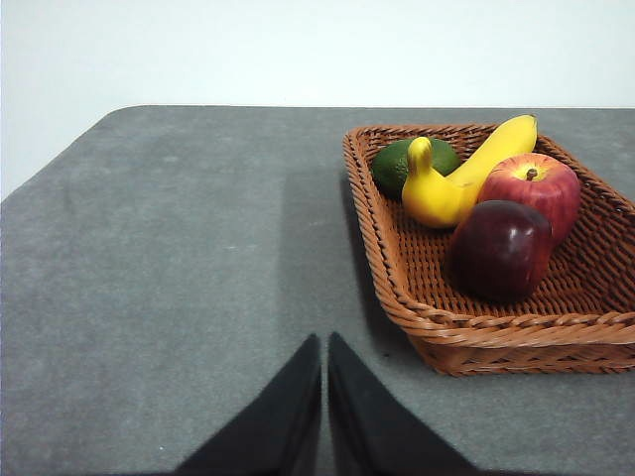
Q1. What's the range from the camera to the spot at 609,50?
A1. The camera is 68.3 cm from the spot at 609,50.

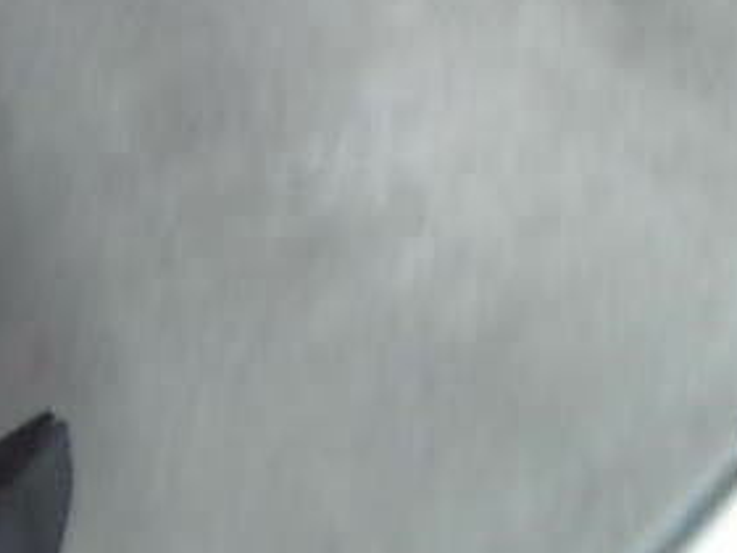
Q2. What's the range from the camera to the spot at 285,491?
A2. The camera is 33.5 cm from the spot at 285,491.

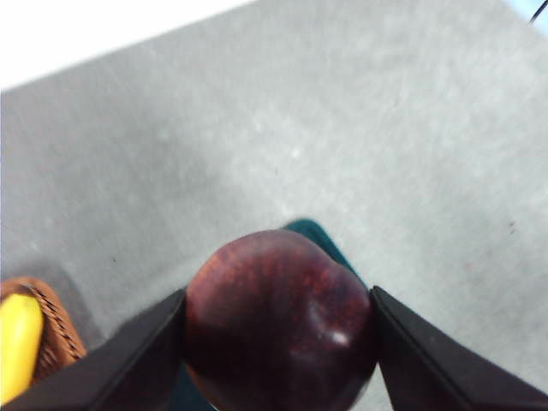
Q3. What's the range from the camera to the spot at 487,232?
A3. The camera is 52.2 cm from the spot at 487,232.

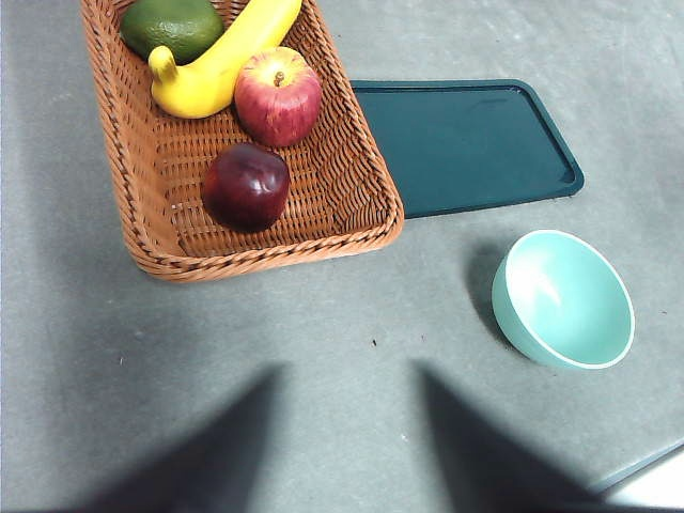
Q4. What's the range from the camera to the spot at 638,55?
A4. The camera is 73.0 cm from the spot at 638,55.

